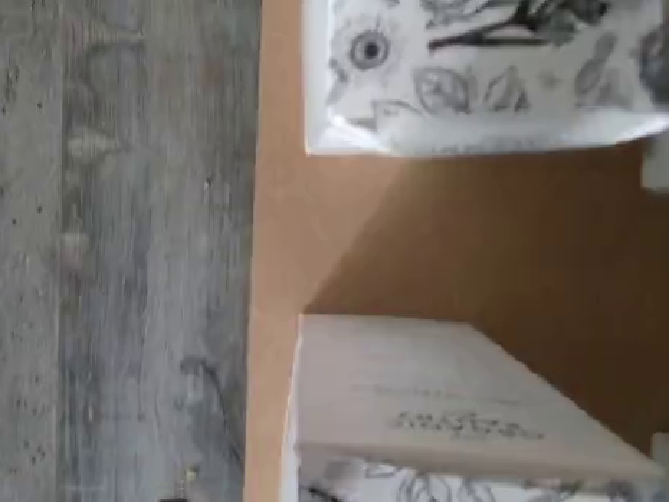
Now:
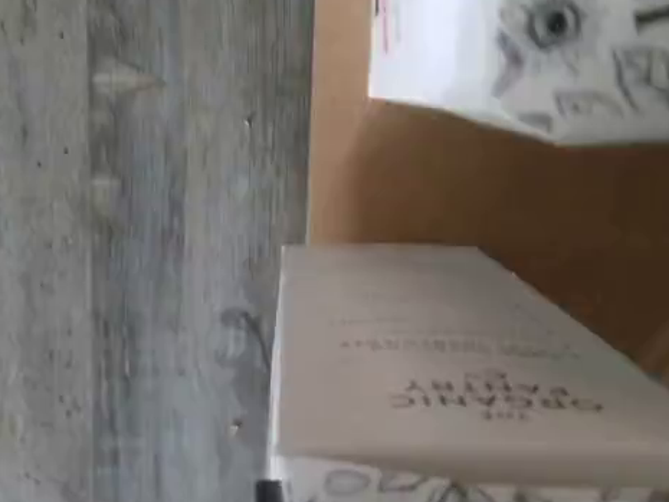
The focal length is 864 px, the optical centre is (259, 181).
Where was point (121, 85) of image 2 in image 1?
[92, 149]
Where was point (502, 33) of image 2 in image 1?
[332, 59]
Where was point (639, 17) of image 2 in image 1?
[431, 44]
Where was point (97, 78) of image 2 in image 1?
[70, 143]
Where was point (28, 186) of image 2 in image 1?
[3, 241]
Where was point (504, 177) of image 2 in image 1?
[426, 227]
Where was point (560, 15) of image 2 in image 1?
[374, 44]
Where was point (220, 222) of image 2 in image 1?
[180, 276]
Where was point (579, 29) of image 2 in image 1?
[387, 54]
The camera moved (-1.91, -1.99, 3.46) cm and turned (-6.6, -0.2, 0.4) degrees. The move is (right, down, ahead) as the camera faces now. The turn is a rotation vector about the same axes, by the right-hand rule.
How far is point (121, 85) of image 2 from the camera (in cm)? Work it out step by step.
Match in image 1: (92, 149)
Lens distortion: small
With the camera's turn undone = (92, 149) rotated by (6.6, 0.2, -0.4) degrees = (93, 50)
Disparity in y = 50 - 85 = -35 px
Pixels from centre = 50 - 181 = -131 px
Depth = (focal length · move down - pixels from centre · move ahead) / disparity = (864 · (-1.99) - (-131) · 3.46) / (-35) = (-1719.36 - (-453.26)) / (-35) = -1266.1 / (-35) = 36.2 cm
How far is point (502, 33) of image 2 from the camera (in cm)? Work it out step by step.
Match in image 1: (332, 59)
Lens distortion: small
With the camera's turn undone = (332, 59) rotated by (6.6, 0.2, -0.4) degrees = (336, -45)
Disparity in x = 336 - 502 = -166 px
Pixels from centre = 336 - 259 = 77 px
Depth = (focal length · move right - pixels from centre · move ahead) / disparity = (864 · (-1.91) - 77 · 3.46) / (-166) = (-1650.24 - 266.42) / (-166) = -1916.66 / (-166) = 11.5 cm
